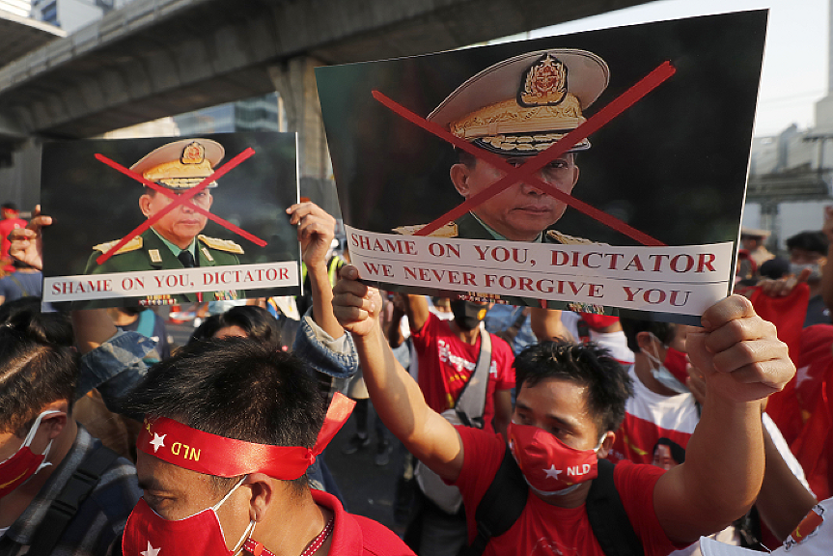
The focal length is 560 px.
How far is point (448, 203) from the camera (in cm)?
71.3
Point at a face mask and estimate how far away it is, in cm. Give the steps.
Pixel: (550, 460)
Edge pixels: (509, 441), (595, 478)
Size in the image = sqrt((595 - 509)^2 + (478 - 441)^2) = 94 px
Physical size: about 14.5 cm
Distance = focal length * physical size / size in the image = 560 * 14.5 / 94 = 86.4 cm
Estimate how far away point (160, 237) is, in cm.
101.8
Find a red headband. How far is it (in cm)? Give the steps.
Pixel: (236, 451)
Edge pixels: (142, 451), (327, 443)
Size in the image = sqrt((327 - 142)^2 + (451 - 443)^2) = 185 px
Physical size: about 22.0 cm
Distance = focal length * physical size / size in the image = 560 * 22.0 / 185 = 66.6 cm
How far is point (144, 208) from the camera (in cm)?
102.7
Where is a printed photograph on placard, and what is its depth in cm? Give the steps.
Pixel: (551, 164)
Edge pixels: (339, 183), (748, 149)
Size in the image = sqrt((748 - 339)^2 + (183 - 149)^2) = 410 px
Physical size: about 46.0 cm
Distance = focal length * physical size / size in the image = 560 * 46.0 / 410 = 62.8 cm
